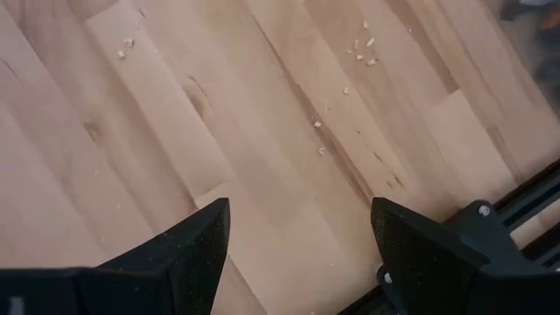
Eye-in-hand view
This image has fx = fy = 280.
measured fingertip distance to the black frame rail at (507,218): 26.0 cm.
